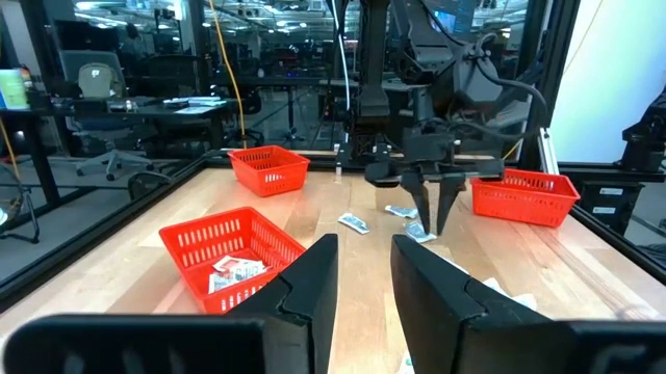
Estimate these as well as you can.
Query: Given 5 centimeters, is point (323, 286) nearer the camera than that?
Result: no
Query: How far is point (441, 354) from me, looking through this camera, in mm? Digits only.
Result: 68
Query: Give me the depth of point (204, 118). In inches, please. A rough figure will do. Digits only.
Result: 75
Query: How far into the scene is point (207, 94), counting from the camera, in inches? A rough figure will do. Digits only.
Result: 132
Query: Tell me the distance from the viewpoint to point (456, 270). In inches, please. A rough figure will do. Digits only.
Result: 3
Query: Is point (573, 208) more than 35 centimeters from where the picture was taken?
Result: yes
